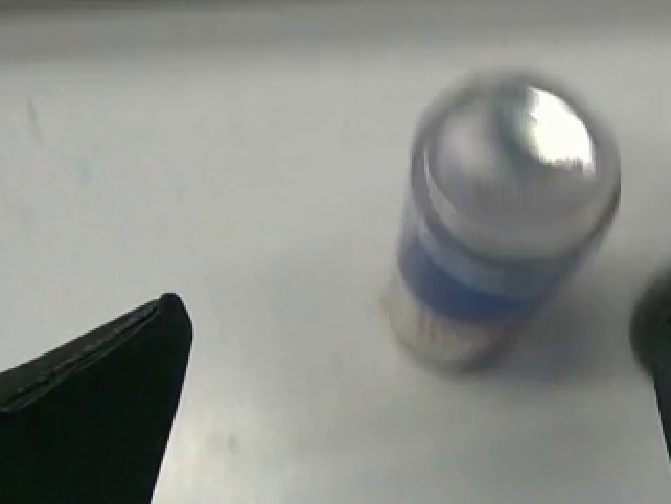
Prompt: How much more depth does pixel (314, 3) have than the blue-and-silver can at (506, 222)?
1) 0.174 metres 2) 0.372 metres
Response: 1) 0.174 metres

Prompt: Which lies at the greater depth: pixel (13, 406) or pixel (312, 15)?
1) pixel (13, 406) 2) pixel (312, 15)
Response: 2) pixel (312, 15)

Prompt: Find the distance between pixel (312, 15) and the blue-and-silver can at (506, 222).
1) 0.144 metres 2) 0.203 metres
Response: 2) 0.203 metres

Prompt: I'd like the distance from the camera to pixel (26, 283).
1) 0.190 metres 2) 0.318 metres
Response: 2) 0.318 metres

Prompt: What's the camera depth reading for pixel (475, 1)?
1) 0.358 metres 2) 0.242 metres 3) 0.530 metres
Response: 1) 0.358 metres

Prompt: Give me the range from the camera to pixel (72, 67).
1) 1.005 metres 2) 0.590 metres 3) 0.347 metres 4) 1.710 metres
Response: 3) 0.347 metres

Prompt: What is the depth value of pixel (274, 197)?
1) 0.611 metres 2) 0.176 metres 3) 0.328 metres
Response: 3) 0.328 metres

